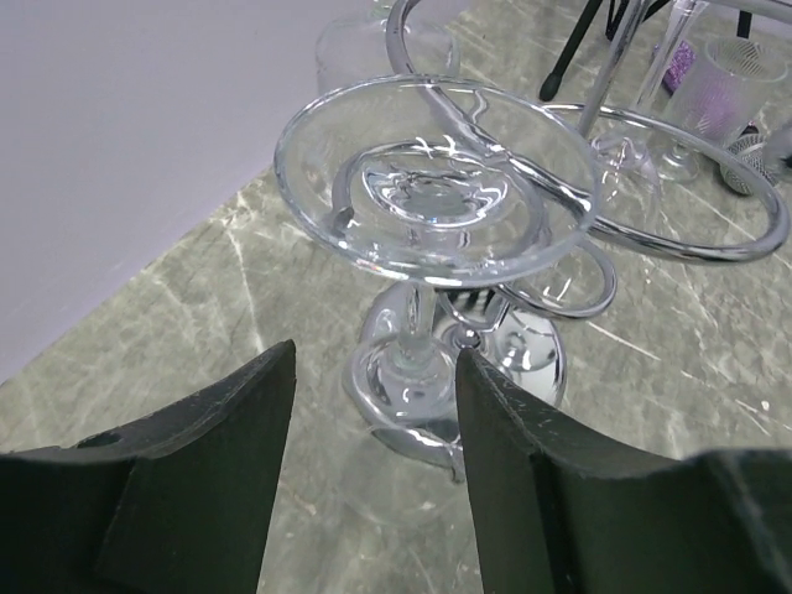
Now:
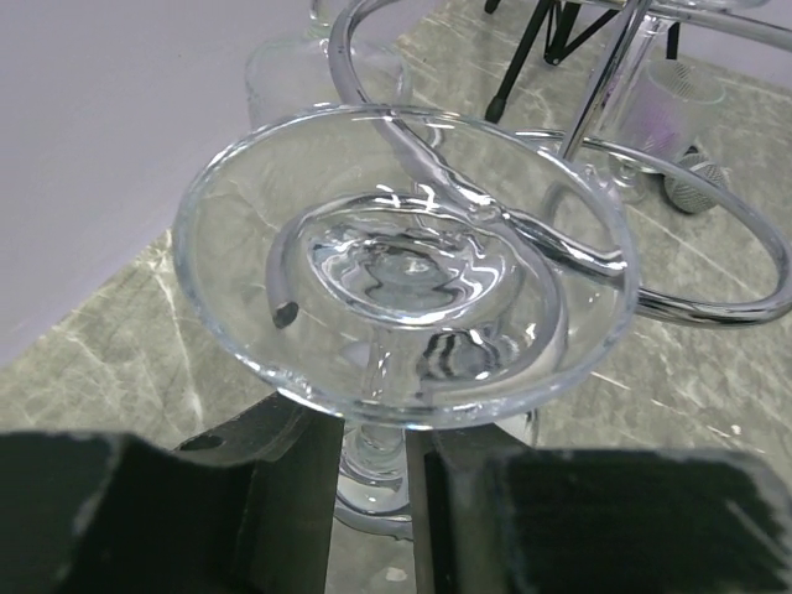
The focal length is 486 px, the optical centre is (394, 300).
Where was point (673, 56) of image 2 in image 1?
[745, 34]
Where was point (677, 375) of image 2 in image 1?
[710, 350]
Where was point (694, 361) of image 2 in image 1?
[730, 339]
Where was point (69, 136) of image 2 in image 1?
[162, 104]
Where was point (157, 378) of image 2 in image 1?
[226, 319]
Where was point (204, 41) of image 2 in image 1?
[278, 19]
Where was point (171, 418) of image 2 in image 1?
[237, 353]
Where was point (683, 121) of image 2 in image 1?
[742, 100]
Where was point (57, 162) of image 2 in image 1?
[151, 127]
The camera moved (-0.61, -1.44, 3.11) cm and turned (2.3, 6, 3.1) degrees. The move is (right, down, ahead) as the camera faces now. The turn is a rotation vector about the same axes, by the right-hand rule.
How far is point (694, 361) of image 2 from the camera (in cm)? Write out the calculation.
Match in image 1: (730, 339)
Lens distortion: small
Without the rotation = (730, 339) rotated by (-2.3, -6, -3.1) degrees = (663, 340)
Parallax in x = 663 - 694 = -31 px
Pixels from centre = 663 - 394 = 269 px
Depth = (focal length · move right - pixels from centre · move ahead) / parallax = (486 · (-0.61) - 269 · 3.11) / (-31) = (-296.46 - 836.59) / (-31) = -1133.05 / (-31) = 36.5 cm
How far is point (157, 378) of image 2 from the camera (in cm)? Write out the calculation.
Match in image 1: (226, 319)
Lens distortion: small
Without the rotation = (226, 319) rotated by (-2.3, -6, -3.1) degrees = (168, 351)
Parallax in y = 351 - 378 = -27 px
Pixels from centre = 351 - 300 = 51 px
Depth = (focal length · move down - pixels from centre · move ahead) / parallax = (486 · (-1.44) - 51 · 3.11) / (-27) = (-699.84 - 158.61) / (-27) = -858.45 / (-27) = 31.8 cm
